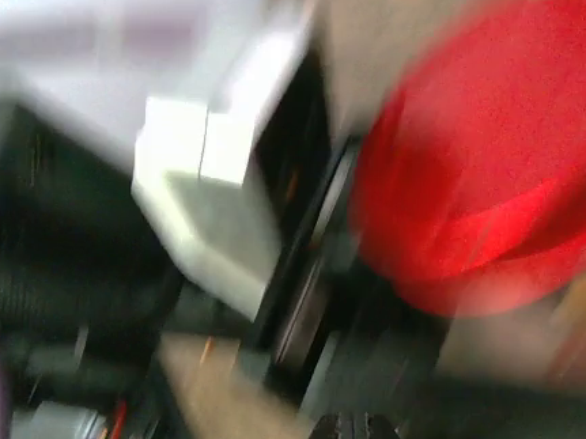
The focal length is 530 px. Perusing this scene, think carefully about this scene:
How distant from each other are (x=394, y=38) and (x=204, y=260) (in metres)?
0.310

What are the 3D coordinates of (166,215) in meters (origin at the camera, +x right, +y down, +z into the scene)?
(-0.027, -0.001, 0.119)

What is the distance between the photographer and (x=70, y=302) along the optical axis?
189 mm

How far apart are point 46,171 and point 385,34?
1.005 feet

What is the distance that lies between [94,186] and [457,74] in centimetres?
12.0

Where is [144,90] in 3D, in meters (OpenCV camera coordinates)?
(-0.189, -0.165, 0.714)

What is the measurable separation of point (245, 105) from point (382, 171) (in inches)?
1.20

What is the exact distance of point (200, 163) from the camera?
0.104 meters

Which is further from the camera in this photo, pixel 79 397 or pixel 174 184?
pixel 79 397

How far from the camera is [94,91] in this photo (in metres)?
0.689

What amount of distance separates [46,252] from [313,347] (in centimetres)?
9.1

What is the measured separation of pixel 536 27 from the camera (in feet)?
0.309

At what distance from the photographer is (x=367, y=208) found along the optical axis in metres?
0.108

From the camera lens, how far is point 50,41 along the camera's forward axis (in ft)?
2.148

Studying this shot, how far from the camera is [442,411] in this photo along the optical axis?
11.9 cm

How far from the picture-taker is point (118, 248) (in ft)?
0.599

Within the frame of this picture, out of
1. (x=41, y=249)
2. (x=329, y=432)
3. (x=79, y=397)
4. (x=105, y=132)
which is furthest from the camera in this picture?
(x=105, y=132)

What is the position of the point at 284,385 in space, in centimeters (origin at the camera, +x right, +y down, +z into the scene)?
(-0.2, 4.4, 13.7)

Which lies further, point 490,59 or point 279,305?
point 279,305

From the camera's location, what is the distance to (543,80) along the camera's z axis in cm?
9.0

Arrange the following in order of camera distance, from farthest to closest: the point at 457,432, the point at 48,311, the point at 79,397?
the point at 79,397 → the point at 48,311 → the point at 457,432

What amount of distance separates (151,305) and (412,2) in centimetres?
30.9

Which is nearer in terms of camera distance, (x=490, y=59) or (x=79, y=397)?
(x=490, y=59)
